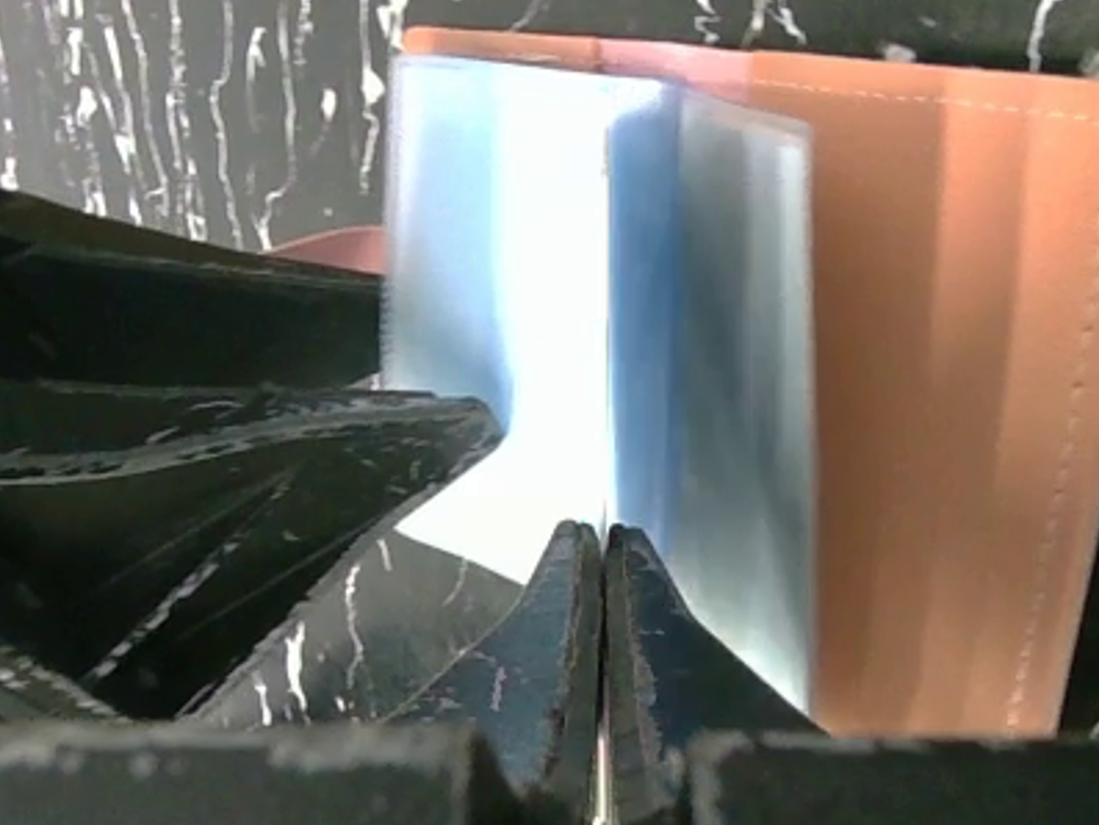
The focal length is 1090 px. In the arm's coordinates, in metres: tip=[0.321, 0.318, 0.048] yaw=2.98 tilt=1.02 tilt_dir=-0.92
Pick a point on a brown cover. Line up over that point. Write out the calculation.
Brown cover: pixel (986, 200)
Spot straight below the gripper: (700, 530)
Gap right in the picture ≈ 0.046 m
Gap up in the picture ≈ 0.049 m
Picture right, in the arm's axes = (cos(yaw), sin(yaw)) = (cos(2.98), sin(2.98)) = (-0.987, 0.161)
Picture up, in the arm's axes = (-sin(yaw), cos(yaw)) = (-0.161, -0.987)
Move = gap right * picture right + gap up * picture up = 0.046 * (-0.987, 0.161) + 0.049 * (-0.161, -0.987) = (-0.053, -0.041) m
Target = tip + move = (0.321, 0.318) + (-0.053, -0.041) = (0.268, 0.277) m
Length of the move = sqrt((-0.053)^2 + (-0.041)^2) = 0.067 m
Already lined up (within 0.02 m)? 0.067 >= 0.02, so no
